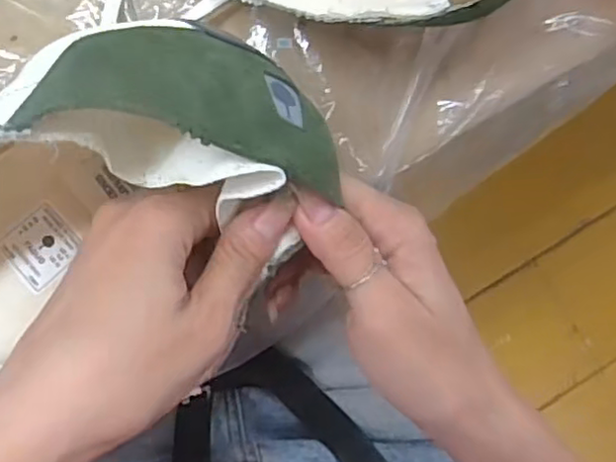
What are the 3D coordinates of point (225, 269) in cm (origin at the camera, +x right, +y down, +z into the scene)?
(-3.1, 1.3, 24.1)

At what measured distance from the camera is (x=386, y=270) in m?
0.260

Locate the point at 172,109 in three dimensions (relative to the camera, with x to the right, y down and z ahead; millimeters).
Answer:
(-43, -38, 197)

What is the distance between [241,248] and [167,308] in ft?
0.123

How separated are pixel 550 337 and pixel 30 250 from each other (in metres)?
1.020

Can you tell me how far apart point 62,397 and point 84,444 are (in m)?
0.015

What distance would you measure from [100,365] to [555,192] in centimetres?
102.9

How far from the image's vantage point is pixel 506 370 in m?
1.147

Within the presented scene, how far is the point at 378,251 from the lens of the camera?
26.4 centimetres

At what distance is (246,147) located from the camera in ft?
0.710

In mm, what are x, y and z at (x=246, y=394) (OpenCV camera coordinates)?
(-45, 105, 463)

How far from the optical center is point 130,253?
22.5 cm

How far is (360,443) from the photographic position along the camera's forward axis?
429 millimetres

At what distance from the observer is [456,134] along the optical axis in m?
0.328

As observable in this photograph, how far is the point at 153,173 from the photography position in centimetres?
23.2

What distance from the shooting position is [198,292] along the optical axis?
0.774 ft
